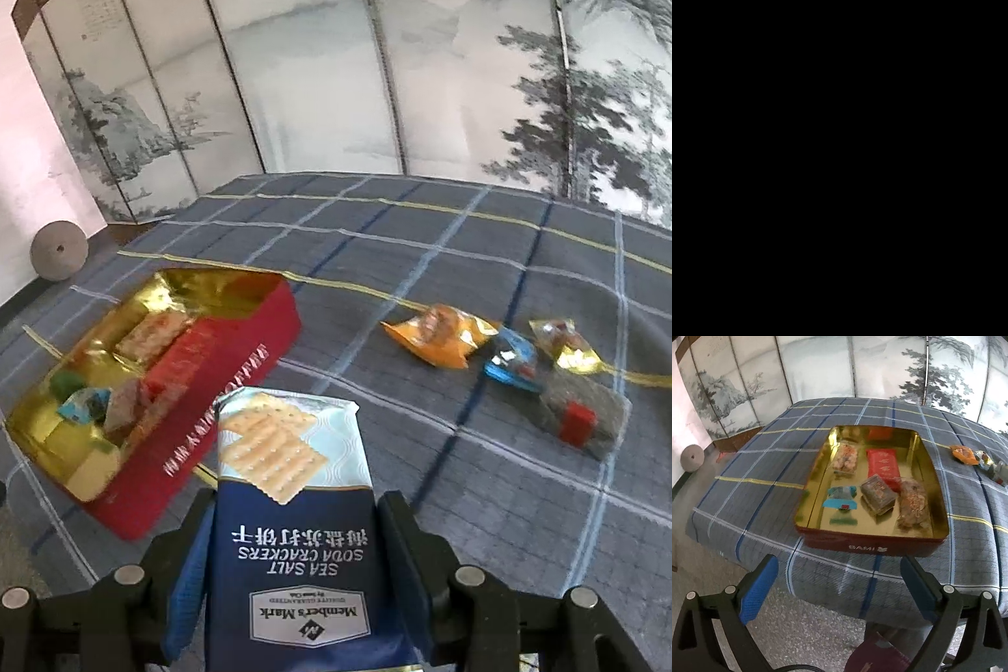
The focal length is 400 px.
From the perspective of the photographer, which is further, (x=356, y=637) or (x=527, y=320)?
(x=527, y=320)

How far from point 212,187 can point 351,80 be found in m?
0.801

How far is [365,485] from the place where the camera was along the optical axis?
114 mm

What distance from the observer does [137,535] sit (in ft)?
0.679

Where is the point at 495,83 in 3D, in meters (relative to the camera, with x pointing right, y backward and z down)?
(0.401, -0.785, -0.630)

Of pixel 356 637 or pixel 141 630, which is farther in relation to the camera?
pixel 356 637

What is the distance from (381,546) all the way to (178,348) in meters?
0.282

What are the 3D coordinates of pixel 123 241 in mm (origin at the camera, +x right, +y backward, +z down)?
(-1260, -2140, -613)

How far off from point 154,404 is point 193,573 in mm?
217

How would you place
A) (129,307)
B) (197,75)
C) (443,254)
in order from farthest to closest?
(197,75)
(443,254)
(129,307)

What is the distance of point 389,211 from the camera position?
52.3 centimetres

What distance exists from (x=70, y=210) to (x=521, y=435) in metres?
3.345

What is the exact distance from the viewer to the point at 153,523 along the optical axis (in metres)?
0.217

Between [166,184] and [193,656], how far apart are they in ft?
6.197

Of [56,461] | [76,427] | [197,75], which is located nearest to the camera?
[56,461]

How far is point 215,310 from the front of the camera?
39.1cm

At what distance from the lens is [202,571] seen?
3.22 inches

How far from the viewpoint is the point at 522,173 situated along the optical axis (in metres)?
0.901

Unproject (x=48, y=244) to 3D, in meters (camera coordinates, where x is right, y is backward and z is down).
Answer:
(-2.067, -2.333, -0.766)

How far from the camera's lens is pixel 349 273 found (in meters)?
0.407

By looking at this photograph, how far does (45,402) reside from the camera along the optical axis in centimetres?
29.0

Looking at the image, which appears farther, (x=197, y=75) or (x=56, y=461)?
(x=197, y=75)

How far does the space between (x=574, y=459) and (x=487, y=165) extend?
960 millimetres
